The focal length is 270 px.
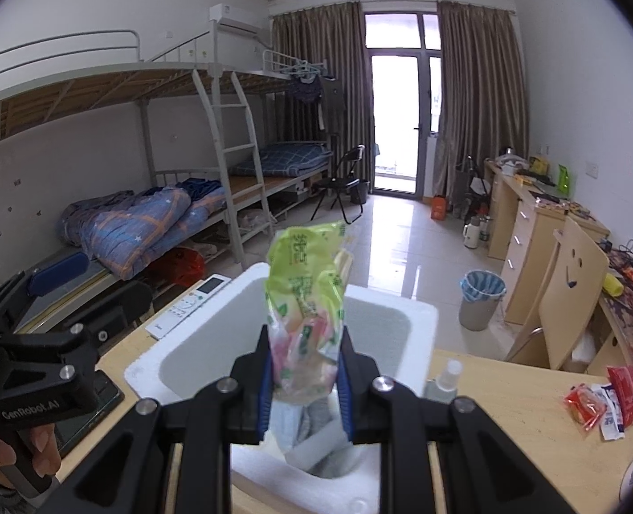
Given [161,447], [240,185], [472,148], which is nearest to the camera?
[161,447]

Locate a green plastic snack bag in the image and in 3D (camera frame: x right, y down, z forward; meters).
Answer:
[306, 298], at (-0.004, 0.016, 0.108)

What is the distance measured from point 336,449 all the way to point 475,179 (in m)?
2.810

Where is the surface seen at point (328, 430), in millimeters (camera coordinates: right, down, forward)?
(12, 151, 204)

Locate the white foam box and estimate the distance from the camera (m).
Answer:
(197, 342), 0.185 m

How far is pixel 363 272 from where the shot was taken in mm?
1921

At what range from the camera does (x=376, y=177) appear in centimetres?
354.4

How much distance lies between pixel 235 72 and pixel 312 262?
2.067 metres

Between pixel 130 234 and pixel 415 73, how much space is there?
11.264ft

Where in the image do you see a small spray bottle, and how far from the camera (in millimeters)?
(448,378), 188 millimeters

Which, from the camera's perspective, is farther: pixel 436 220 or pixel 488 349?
pixel 436 220

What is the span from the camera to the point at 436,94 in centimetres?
267.1

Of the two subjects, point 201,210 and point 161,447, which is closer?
point 161,447

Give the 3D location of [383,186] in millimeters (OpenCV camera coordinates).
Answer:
(915, -955, 3544)

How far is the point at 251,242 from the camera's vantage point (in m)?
2.317

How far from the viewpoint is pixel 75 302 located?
90.6cm

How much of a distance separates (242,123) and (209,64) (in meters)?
1.829

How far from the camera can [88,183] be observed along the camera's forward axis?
1567mm

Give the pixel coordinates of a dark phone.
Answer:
[85,414]

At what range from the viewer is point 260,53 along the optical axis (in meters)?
2.929

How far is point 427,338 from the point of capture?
6.82 inches
